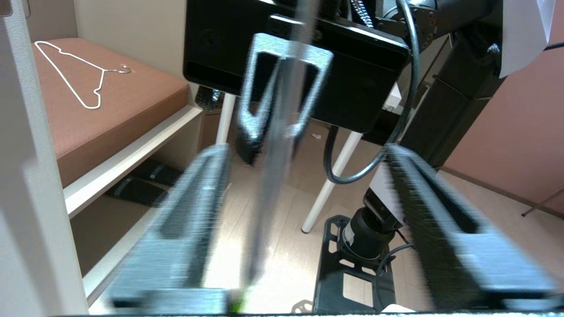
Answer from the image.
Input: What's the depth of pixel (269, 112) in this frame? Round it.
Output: Roughly 12 centimeters.
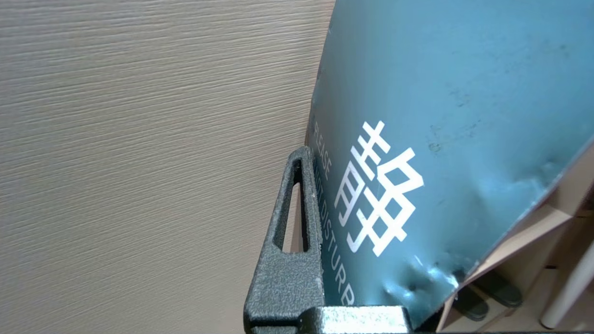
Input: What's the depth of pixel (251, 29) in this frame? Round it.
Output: Roughly 13 centimeters.
